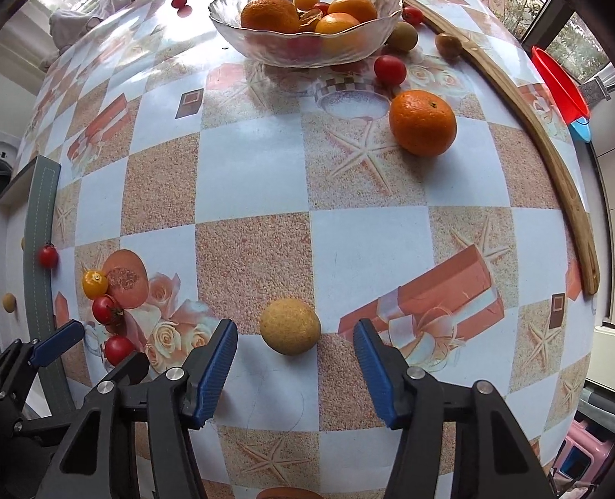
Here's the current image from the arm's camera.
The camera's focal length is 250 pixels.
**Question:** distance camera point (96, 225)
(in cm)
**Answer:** 14.3

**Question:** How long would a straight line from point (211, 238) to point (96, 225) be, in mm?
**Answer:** 111

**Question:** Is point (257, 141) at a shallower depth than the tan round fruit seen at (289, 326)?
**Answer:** no

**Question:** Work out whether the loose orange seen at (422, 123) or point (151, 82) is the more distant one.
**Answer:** point (151, 82)

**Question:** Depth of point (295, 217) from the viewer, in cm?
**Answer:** 13.1

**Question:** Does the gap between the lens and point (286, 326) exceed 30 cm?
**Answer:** no

